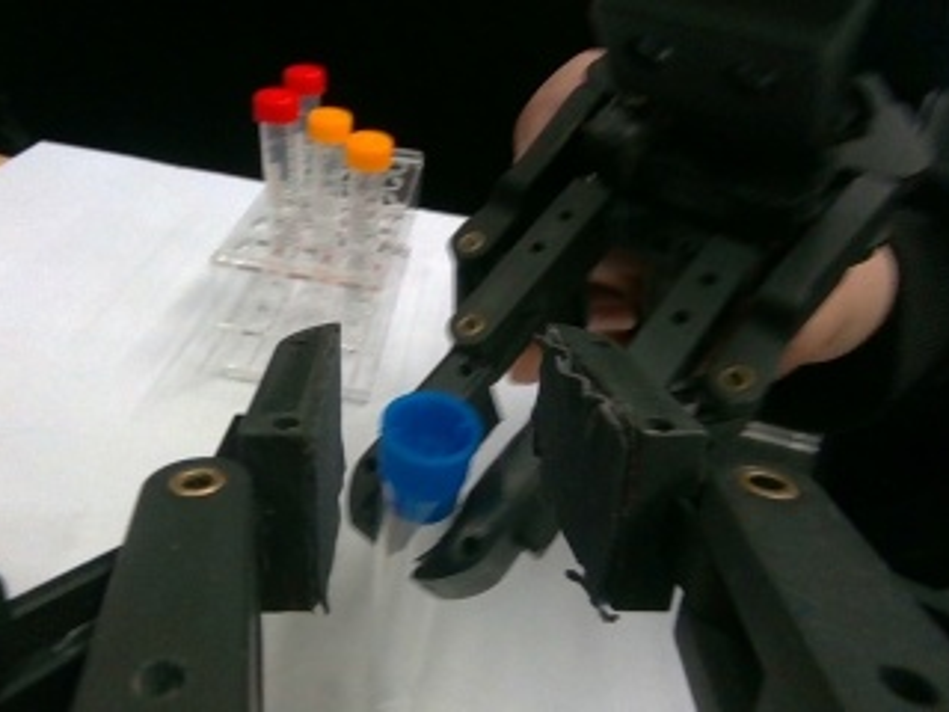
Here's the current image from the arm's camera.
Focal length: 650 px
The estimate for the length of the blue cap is 22 millimeters.
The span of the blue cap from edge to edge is 14 millimeters.
